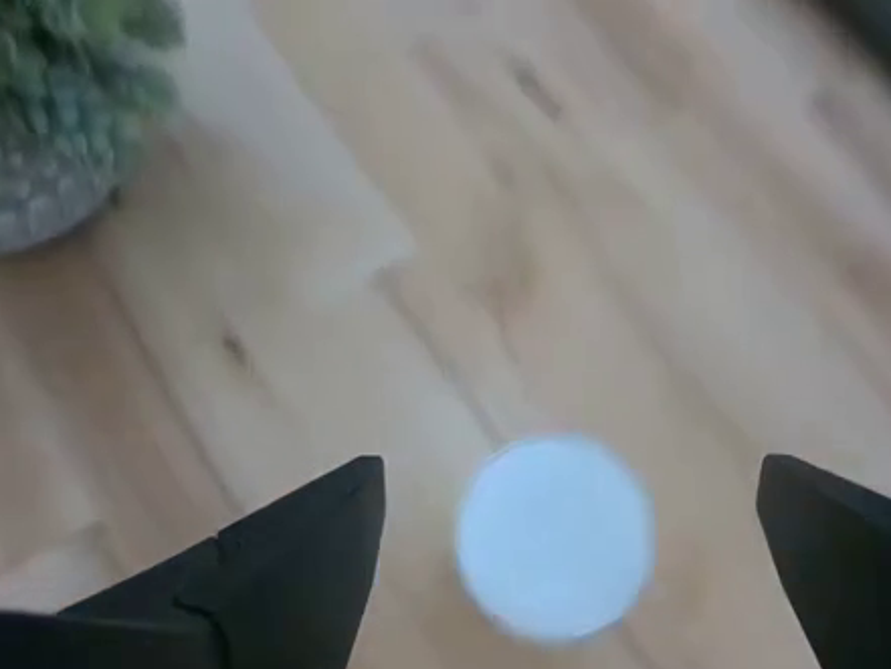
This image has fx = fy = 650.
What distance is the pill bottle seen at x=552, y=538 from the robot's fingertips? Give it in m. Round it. 0.04
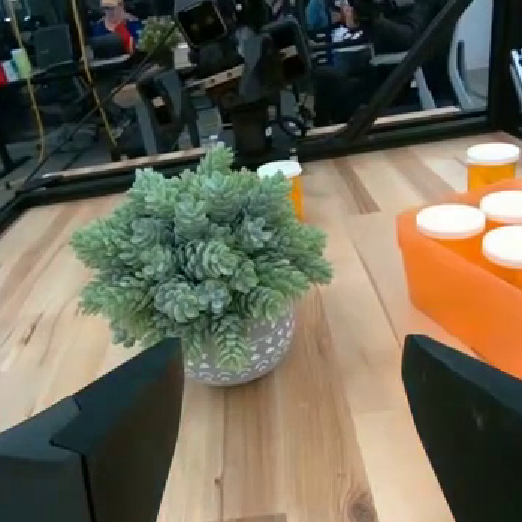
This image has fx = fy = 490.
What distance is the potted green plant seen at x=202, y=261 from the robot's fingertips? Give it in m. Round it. 0.15
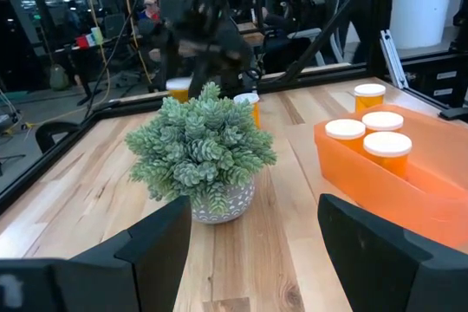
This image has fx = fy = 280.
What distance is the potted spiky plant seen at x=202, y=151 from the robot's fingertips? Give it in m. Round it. 0.15
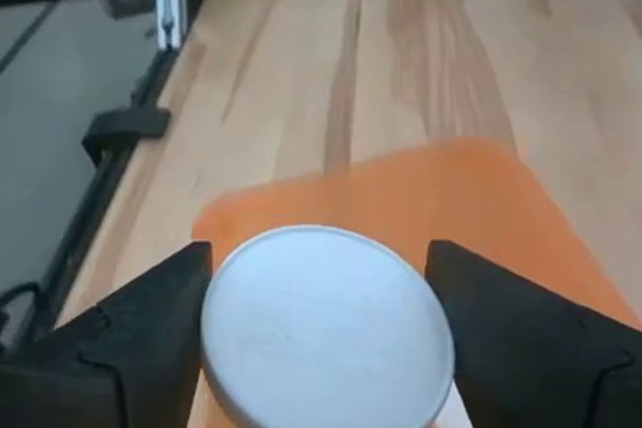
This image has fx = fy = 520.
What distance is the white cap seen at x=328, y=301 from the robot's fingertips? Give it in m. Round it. 0.02
